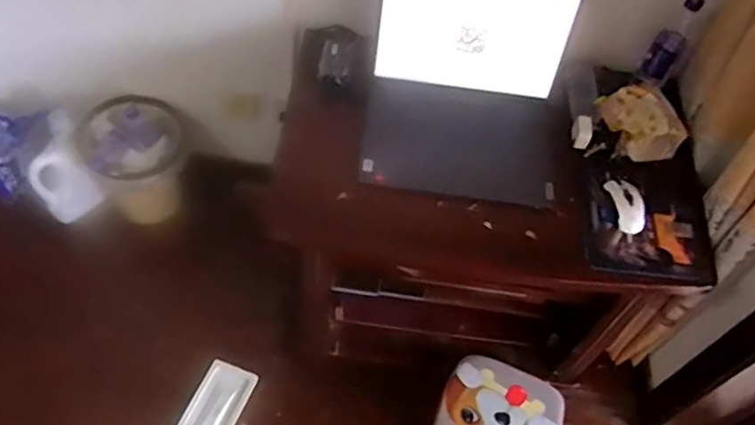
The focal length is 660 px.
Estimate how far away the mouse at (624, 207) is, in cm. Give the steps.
Endpoints: (612, 179), (633, 235)
True size ~ 10.7 cm
Size in pixels = sqrt((633 - 612)**2 + (235 - 179)**2) = 60 px
Distance = focal length * true size / size in pixels = 660 * 10.7 / 60 = 117.7 cm
